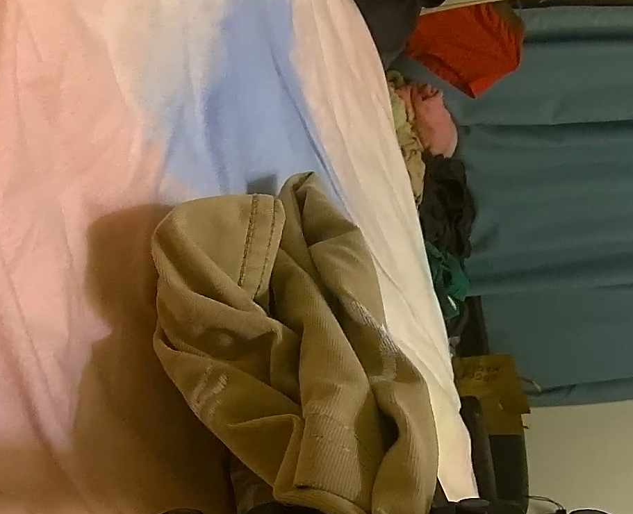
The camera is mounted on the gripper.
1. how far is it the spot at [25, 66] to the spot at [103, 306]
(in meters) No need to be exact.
approx. 0.08 meters
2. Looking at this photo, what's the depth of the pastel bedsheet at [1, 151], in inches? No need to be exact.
approx. 5 inches
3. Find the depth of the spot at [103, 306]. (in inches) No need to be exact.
approx. 6 inches
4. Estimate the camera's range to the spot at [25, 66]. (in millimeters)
approx. 127 millimeters
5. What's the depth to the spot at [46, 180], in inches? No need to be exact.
approx. 5 inches
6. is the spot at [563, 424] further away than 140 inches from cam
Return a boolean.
false
